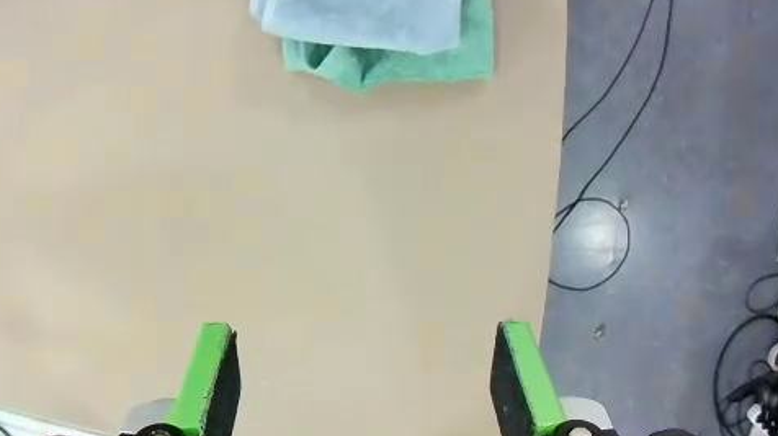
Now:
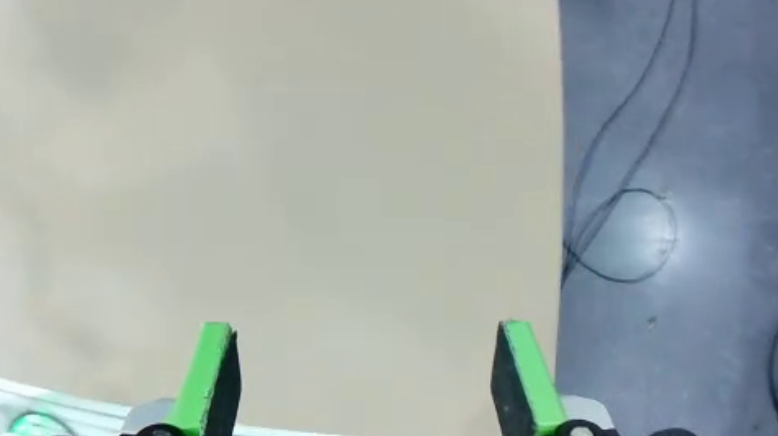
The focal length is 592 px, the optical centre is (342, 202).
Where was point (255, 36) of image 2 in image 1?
[227, 38]
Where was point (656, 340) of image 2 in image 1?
[604, 348]
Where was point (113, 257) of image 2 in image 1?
[58, 268]
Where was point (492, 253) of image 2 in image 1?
[473, 291]
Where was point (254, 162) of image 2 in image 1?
[218, 177]
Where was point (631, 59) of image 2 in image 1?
[600, 67]
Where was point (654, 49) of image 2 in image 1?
[624, 58]
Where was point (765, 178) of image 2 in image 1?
[725, 195]
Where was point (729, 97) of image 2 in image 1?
[696, 112]
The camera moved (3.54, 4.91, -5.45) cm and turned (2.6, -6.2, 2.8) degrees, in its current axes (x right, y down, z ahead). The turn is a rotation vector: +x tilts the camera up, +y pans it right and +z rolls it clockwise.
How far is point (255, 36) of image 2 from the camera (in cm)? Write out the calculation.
Same point in image 1: (227, 38)
Lens distortion: small
Without the rotation = (227, 38) rotated by (-2.6, 6.2, -2.8) degrees = (286, 73)
Disparity in y = 73 - 36 = 37 px
Pixels from centre = 73 - 202 = -129 px
Depth = (focal length * move down - pixels from centre * move ahead) / disparity = (592 * 4.91 - (-129) * (-5.45)) / 37 = (2906.72 - 703.05) / 37 = 2203.67 / 37 = 59.6 cm
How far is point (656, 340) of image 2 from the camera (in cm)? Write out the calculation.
Same point in image 1: (604, 348)
Lens distortion: too large to triangulate
Estimated depth ≈ 141.1 cm
